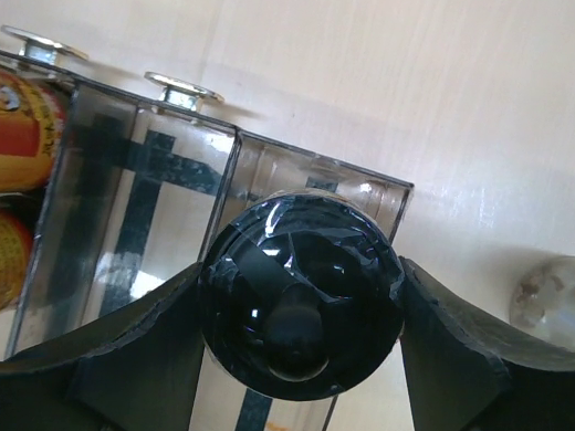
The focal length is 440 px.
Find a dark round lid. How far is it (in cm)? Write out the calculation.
Location: (301, 280)
Endpoints: (301, 193), (301, 399)
Size in the image = 399 - 193 = 206 px
True size ≈ 6.1 cm
Depth = focal length · true size / size in the image = 440 · 6.1 / 206 = 13.0 cm
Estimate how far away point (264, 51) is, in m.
0.251
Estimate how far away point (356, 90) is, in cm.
25.0
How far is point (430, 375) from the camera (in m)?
0.101
